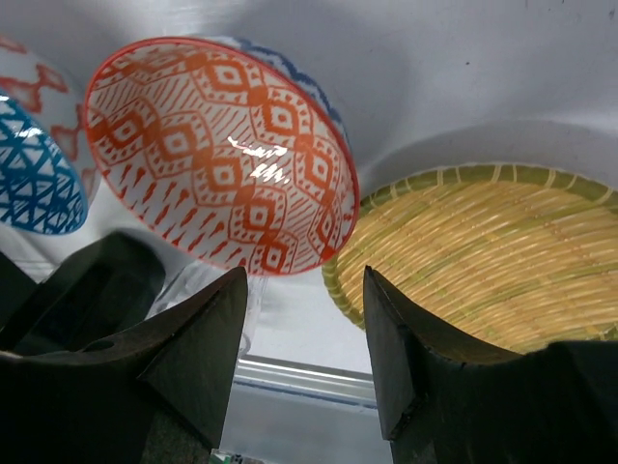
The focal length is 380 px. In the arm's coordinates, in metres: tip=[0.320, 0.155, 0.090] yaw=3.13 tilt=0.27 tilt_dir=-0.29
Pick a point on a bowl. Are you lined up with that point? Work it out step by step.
Bowl: pixel (209, 142)
Where the gripper would land: (326, 214)
Error right in the picture ≈ -0.067 m
Error up in the picture ≈ 0.014 m
Picture right, in the arm's axes = (cos(yaw), sin(yaw)) = (cos(3.13), sin(3.13)) = (-1.000, 0.012)
Picture up, in the arm's axes = (-sin(yaw), cos(yaw)) = (-0.012, -1.000)
Move = error right × picture right + error up × picture up = -0.067 × (-1.000, 0.012) + 0.014 × (-0.012, -1.000) = (0.067, -0.015) m
New position = tip + move = (0.320, 0.155) + (0.067, -0.015) = (0.387, 0.140) m
Length of the move = √(0.067² + (-0.015)²) = 0.069 m
Lined up (within 0.02 m)? 0.069 ≥ 0.02, so no
